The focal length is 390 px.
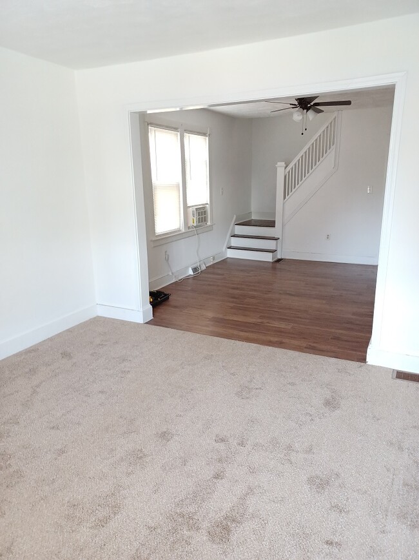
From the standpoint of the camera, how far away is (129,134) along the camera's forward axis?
3.79 m

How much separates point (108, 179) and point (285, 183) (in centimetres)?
413

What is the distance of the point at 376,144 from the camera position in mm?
6500

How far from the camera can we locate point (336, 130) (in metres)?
6.71

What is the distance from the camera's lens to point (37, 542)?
1.68 m

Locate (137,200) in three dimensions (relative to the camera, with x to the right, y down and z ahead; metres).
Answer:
(-0.73, -0.81, 3.96)

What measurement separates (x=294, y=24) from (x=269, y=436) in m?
2.71

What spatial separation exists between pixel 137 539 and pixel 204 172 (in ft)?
18.2

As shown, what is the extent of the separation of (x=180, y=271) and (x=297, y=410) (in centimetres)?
370

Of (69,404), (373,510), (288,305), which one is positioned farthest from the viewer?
(288,305)

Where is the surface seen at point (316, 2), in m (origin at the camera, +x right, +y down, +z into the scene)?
(0.64, -1.65, 2.32)

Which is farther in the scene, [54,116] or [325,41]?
[54,116]

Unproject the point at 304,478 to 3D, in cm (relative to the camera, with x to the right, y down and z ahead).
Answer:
(49, 102, 201)

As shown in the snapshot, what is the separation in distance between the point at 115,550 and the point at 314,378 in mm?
1856

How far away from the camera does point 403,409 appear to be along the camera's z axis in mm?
2582

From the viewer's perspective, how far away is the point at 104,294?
14.4 feet

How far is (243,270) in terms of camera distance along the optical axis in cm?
650

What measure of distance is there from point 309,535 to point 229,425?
844 mm

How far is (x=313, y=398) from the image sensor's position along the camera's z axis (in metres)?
2.73

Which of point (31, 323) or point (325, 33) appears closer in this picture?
point (325, 33)

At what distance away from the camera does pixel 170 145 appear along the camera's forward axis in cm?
543

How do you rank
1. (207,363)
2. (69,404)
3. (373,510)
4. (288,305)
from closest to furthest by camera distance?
(373,510) → (69,404) → (207,363) → (288,305)
